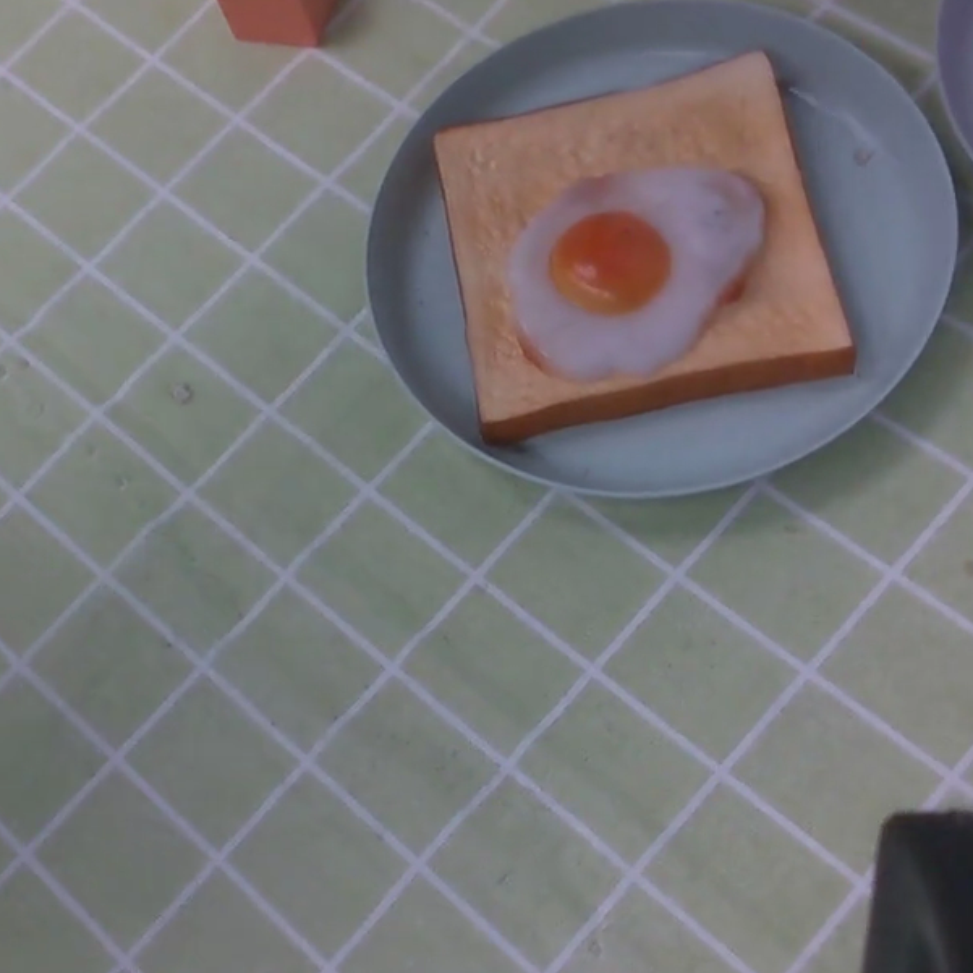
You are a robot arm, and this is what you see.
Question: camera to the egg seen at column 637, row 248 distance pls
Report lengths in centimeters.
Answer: 46.9 centimeters

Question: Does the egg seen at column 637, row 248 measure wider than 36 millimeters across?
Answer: yes

